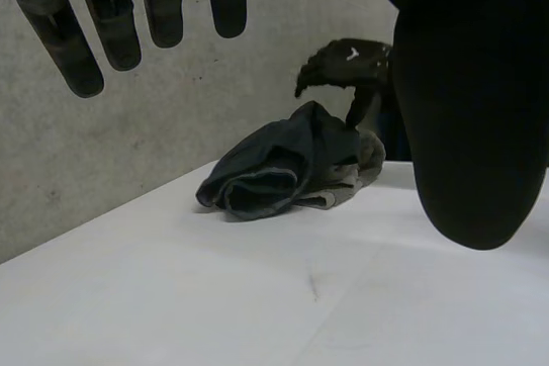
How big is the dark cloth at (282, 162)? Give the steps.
True size ≈ 24.6 cm
Opposite edges: (217, 205), (344, 122)
Size in pixels = sqrt((344 - 217)^2 + (205 - 122)^2) = 152 px
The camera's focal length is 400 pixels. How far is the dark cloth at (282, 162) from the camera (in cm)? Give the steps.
Depth = focal length * true size / size in pixels = 400 * 24.6 / 152 = 64.7 cm
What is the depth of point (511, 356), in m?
0.298
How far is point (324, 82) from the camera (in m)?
0.602
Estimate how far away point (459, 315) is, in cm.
34.8
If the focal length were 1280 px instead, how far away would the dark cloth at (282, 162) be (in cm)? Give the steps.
Depth = focal length * true size / size in pixels = 1280 * 24.6 / 152 = 207.2 cm
